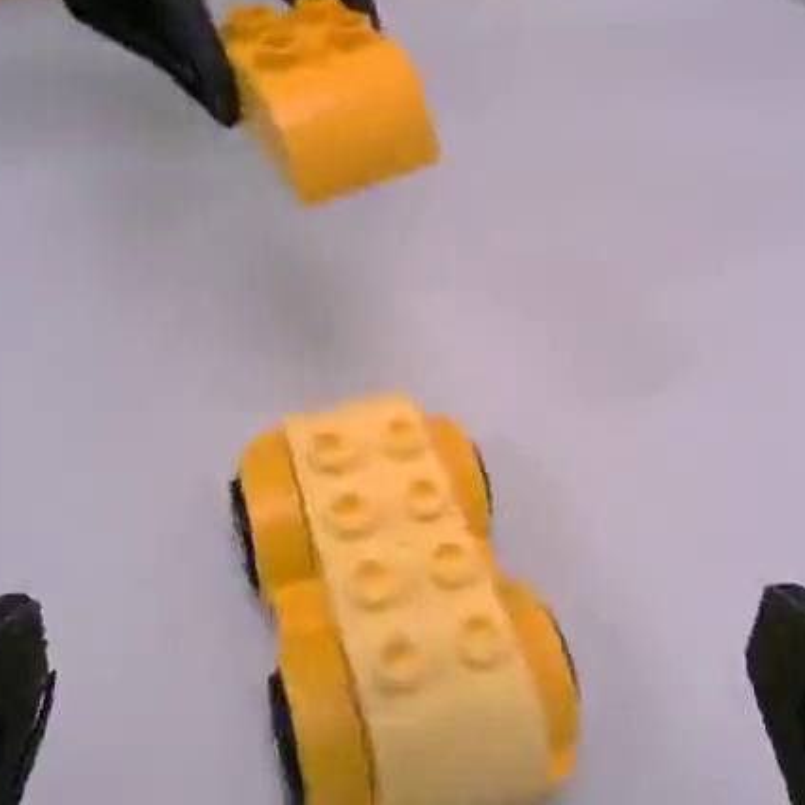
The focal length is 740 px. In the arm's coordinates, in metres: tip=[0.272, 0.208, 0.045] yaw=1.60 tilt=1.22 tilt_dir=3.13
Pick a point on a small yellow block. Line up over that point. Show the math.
Small yellow block: pixel (329, 91)
Where the gripper would land: (377, 743)
Offset right in the picture ≈ -0.016 m
Offset up in the picture ≈ 0.099 m
Picture right, in the arm's axes = (cos(yaw), sin(yaw)) = (cos(1.60), sin(1.60)) = (-0.029, 1.000)
Picture up, in the arm's axes = (-sin(yaw), cos(yaw)) = (-1.000, -0.029)
Move = offset right × picture right + offset up × picture up = -0.016 × (-0.029, 1.000) + 0.099 × (-1.000, -0.029) = (-0.099, -0.019) m
Goal = tip + move = (0.272, 0.208) + (-0.099, -0.019) = (0.173, 0.189) m
Distance to move = √((-0.099)² + (-0.019)²) = 0.101 m
Already lined up (within 0.02 m)? 0.101 ≥ 0.02, so no
